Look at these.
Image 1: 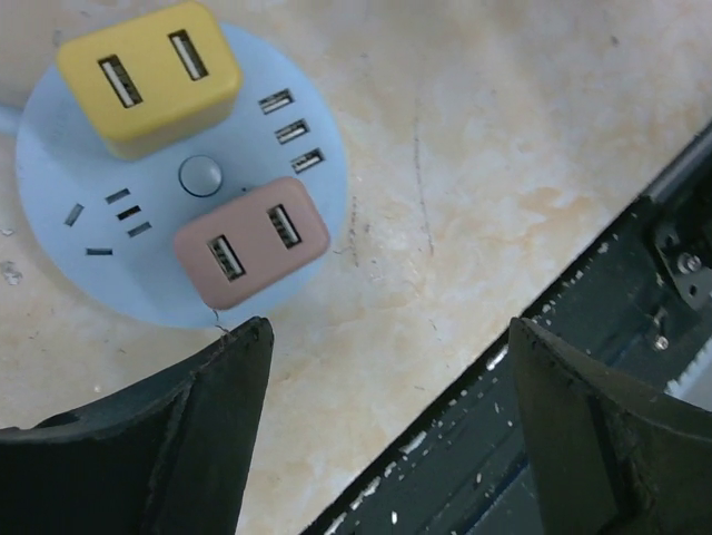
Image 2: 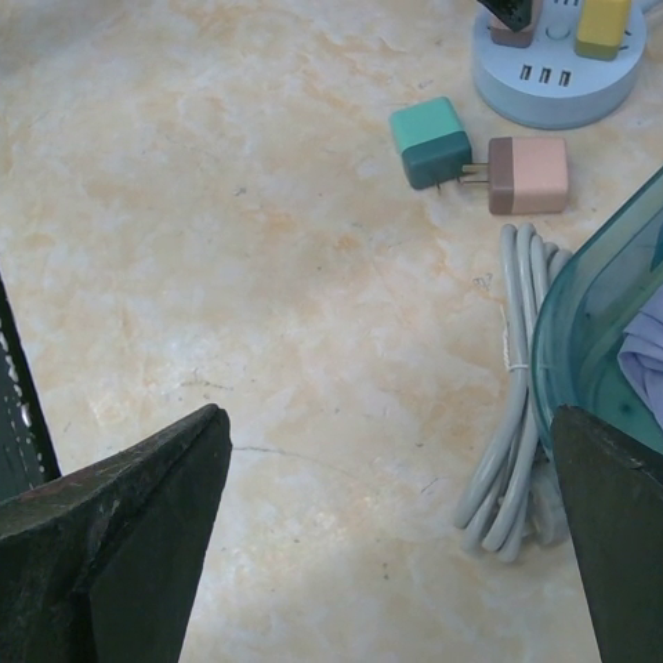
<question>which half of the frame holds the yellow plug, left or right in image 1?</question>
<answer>Left</answer>
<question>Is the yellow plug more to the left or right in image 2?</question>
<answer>Right</answer>
